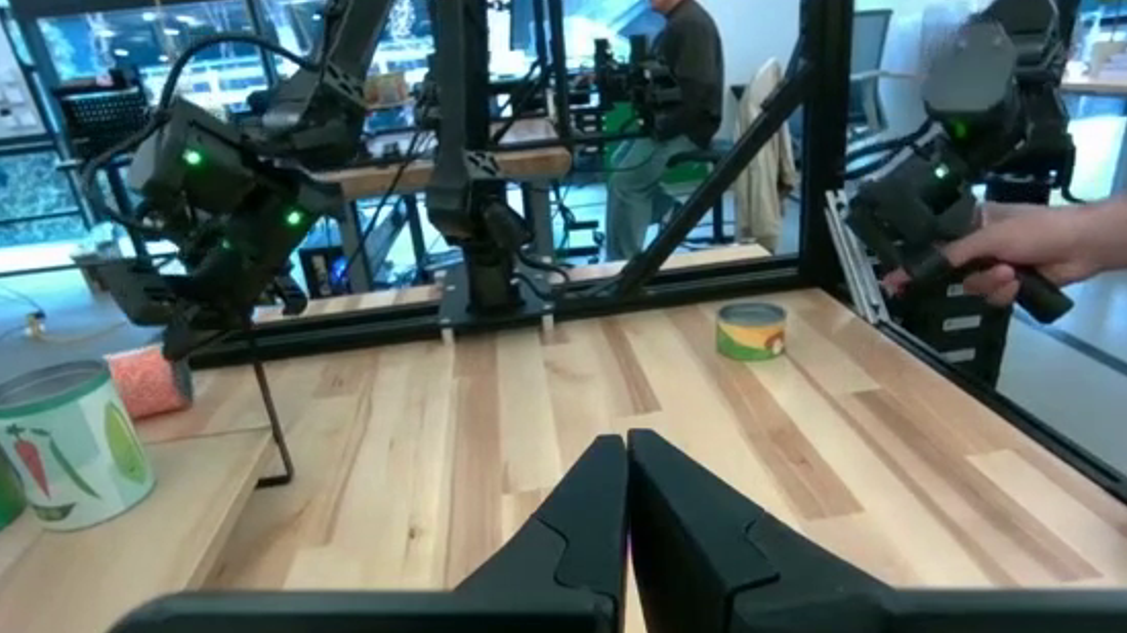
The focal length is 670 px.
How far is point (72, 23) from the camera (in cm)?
329.5
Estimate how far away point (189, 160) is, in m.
0.46
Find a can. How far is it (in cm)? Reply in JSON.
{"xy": [58, 418], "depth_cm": 35.7}
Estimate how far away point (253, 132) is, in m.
0.50
